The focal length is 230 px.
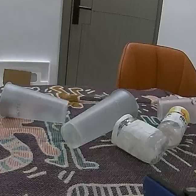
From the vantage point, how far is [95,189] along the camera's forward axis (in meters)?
0.335

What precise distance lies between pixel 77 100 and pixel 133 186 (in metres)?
0.353

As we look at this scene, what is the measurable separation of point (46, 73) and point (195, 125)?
1535 mm

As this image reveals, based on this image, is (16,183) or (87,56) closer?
(16,183)

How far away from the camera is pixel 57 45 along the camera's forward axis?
73.84 inches

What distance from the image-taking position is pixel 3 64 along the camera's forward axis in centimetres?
179.8

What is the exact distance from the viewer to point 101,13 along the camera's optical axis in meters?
1.860

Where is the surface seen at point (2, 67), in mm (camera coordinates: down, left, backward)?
(-274, 804, -1806)

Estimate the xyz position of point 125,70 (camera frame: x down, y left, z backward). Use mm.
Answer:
(-123, -124, -1010)

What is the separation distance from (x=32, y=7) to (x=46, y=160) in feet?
5.373

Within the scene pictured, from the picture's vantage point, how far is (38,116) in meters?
0.506

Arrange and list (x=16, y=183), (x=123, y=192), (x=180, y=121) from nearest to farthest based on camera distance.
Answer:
(x=16, y=183) → (x=123, y=192) → (x=180, y=121)

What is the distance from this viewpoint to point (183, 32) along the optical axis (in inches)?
64.54

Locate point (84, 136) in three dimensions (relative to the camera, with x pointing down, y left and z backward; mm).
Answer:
(72, 25, -424)

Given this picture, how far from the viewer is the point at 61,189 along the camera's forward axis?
0.327 meters

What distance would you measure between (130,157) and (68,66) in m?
1.612

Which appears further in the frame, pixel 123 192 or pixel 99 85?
pixel 99 85

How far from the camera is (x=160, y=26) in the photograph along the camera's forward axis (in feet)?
6.551

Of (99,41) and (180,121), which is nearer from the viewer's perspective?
(180,121)

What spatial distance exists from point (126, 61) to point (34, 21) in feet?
3.560

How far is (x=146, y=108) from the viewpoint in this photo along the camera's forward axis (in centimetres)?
67.4

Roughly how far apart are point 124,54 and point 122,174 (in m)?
0.733

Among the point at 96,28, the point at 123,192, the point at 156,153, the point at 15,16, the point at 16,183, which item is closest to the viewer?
the point at 16,183
